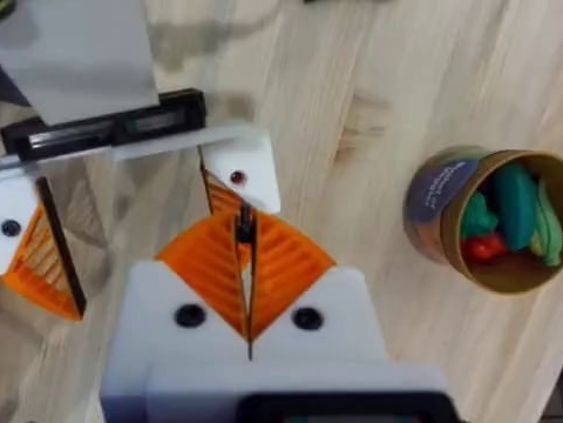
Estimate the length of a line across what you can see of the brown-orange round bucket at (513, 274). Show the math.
Physical span ~ 13.7 cm
Edges: (493, 290), (499, 151)
Apparent span = sqrt((499 - 493)**2 + (290 - 151)**2) = 139 px
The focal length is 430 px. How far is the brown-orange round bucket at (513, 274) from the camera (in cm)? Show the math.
Depth = focal length * physical span / apparent span = 430 * 13.7 / 139 = 42.4 cm
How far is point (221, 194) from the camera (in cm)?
26.0
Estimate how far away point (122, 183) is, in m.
0.42
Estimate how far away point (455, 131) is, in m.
0.47
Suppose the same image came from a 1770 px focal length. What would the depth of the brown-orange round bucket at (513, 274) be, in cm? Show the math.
Depth = focal length * physical span / apparent span = 1770 * 13.7 / 139 = 174.5 cm
